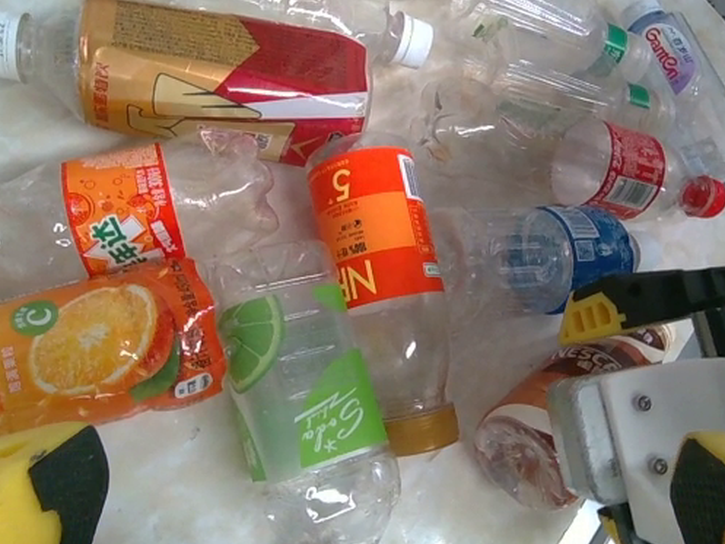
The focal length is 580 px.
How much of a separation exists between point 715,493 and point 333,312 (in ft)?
0.605

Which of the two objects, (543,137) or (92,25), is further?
(543,137)

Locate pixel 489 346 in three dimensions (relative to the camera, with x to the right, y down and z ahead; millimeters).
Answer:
(76, 44, 345)

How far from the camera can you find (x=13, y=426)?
0.207 metres

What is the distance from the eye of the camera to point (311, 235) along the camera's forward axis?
321 millimetres

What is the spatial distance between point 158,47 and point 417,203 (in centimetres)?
14.2

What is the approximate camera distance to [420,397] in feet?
0.921

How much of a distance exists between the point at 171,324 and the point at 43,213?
0.235 feet

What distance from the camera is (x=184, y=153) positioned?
25.9 cm

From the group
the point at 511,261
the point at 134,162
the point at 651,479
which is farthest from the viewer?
the point at 511,261

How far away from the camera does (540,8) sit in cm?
39.4

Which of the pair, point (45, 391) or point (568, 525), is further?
point (568, 525)

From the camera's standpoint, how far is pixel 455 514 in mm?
302

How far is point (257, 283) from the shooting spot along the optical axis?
252 mm

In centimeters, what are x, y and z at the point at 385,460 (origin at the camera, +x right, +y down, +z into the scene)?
(1.0, 7.9, 24.5)

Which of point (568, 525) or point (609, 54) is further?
point (609, 54)

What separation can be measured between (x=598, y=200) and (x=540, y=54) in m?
0.116

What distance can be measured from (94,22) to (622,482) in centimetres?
28.0

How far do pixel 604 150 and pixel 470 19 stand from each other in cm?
14.1

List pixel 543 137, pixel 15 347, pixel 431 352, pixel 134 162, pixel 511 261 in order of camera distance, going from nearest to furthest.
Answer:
pixel 15 347 → pixel 134 162 → pixel 431 352 → pixel 511 261 → pixel 543 137

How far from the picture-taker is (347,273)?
27.7 centimetres

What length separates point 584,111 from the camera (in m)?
0.392

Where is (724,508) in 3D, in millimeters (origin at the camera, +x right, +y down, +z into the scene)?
(52, 34, 82)
